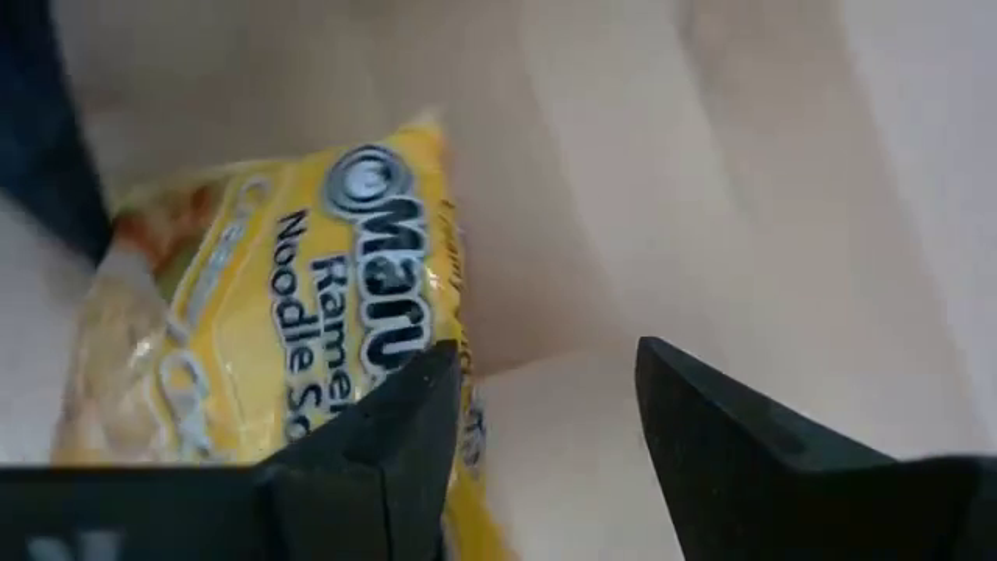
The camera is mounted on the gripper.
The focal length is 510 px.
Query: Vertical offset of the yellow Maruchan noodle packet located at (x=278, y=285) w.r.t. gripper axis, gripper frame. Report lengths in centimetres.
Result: 1.9 cm up
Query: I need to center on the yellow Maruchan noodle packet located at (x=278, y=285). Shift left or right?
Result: left
